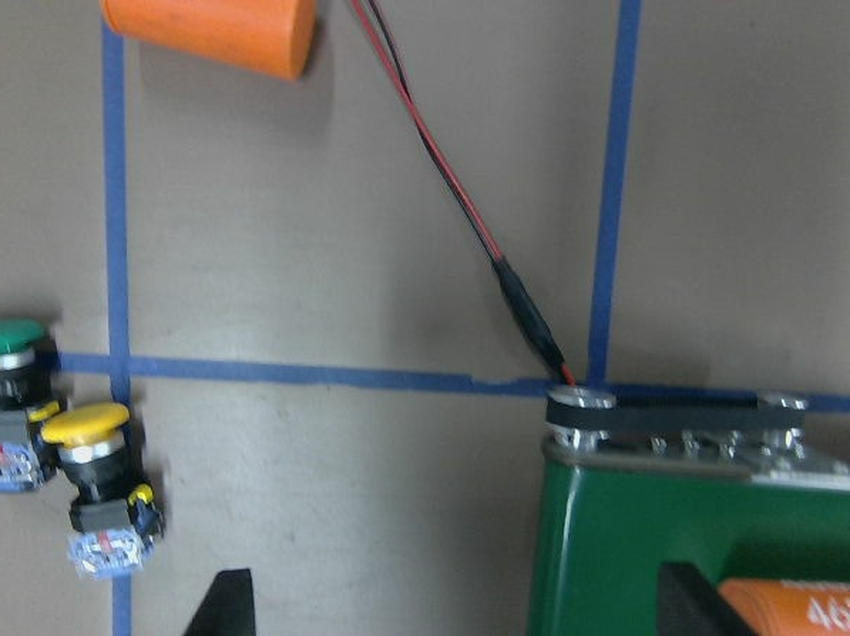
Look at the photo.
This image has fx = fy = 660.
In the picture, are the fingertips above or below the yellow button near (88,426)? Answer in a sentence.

The fingertips appear below the yellow button near (88,426) in the picture.

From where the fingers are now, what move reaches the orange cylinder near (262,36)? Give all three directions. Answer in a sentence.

Head 6.9 centimeters to the left, 17.0 centimeters up and 12.9 centimeters forward.

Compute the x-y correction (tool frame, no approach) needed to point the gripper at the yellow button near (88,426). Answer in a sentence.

It needs 15.6 centimeters to the left and 0.3 centimeters up.

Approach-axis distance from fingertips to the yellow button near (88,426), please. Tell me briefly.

14.4 centimeters along the approach axis.

